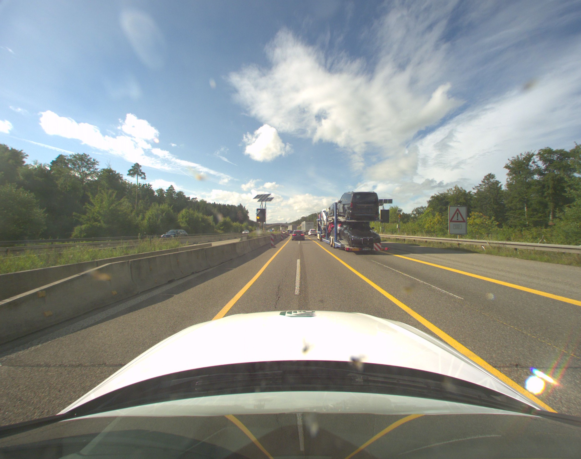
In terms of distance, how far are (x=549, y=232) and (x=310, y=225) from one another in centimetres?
4908

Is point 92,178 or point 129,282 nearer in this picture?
point 129,282

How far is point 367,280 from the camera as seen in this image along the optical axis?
20.8 ft

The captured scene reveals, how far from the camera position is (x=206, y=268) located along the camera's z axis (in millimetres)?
8477

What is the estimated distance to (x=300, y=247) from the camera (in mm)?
18702

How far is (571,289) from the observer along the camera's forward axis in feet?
17.1

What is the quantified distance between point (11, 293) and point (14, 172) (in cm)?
5438

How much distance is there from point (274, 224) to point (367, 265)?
11403mm

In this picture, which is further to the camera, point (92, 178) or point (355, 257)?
point (92, 178)

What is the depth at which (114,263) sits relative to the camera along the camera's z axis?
19.2ft

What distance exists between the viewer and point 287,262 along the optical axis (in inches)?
394

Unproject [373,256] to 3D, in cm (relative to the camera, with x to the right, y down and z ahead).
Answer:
(436, 154, 1197)

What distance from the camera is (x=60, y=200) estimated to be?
4610 cm

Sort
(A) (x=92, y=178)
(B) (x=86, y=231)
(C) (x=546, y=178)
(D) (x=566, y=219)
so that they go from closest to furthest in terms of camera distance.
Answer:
1. (D) (x=566, y=219)
2. (B) (x=86, y=231)
3. (C) (x=546, y=178)
4. (A) (x=92, y=178)

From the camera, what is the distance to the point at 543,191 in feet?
179

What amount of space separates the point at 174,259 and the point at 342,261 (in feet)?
23.1

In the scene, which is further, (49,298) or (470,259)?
(470,259)

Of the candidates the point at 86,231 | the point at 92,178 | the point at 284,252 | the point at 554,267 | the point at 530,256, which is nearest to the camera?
the point at 554,267

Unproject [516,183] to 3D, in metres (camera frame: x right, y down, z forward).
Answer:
(60.97, -12.07, 59.75)

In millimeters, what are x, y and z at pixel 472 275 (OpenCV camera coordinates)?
(5651, 1476, 6894)

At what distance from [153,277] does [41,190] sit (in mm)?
56966

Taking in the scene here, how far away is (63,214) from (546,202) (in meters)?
112

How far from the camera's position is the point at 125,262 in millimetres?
5264
